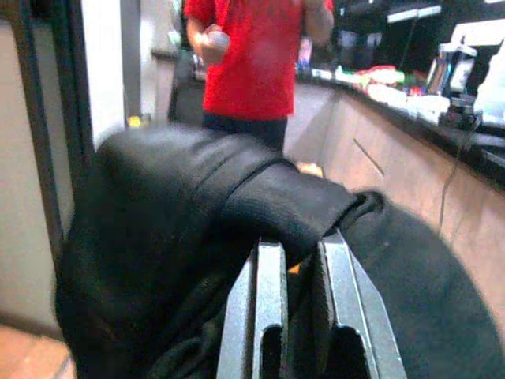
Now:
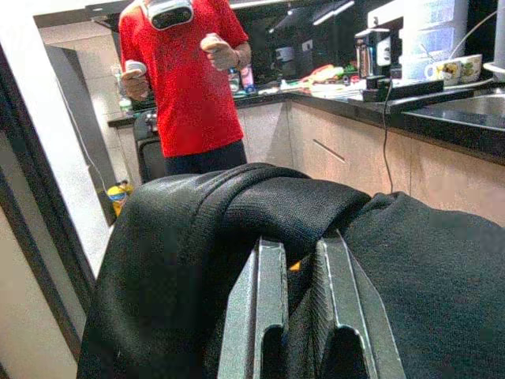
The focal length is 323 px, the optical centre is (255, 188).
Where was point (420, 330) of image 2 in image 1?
on the gripper
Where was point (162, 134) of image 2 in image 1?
[209, 86]
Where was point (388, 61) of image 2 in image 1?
[462, 85]
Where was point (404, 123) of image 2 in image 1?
[479, 163]
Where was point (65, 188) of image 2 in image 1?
[95, 107]
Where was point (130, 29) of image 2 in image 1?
out of view
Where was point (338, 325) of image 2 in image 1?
on the gripper
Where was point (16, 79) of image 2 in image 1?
out of view
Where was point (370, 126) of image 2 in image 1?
[431, 151]
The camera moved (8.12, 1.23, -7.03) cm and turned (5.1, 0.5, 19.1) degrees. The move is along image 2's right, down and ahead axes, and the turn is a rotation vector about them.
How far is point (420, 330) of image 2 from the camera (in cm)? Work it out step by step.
In image 1: it moves with the camera, so can't triangulate
Depth by eye ≈ 8.6 cm
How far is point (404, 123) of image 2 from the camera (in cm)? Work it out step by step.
In image 1: (479, 163)
Lens distortion: small
Without the rotation = (479, 163) rotated by (-5.1, -0.5, -19.1) degrees = (457, 121)
Disparity in x = 457 - 404 = 53 px
Pixels from centre = 457 - 255 = 202 px
Depth = (focal length · move right - pixels from centre · move ahead) / disparity = (323 · 8.12 - 202 · (-7.03)) / 53 = (2622.76 - (-1420.06)) / 53 = 4042.82 / 53 = 76.3 cm
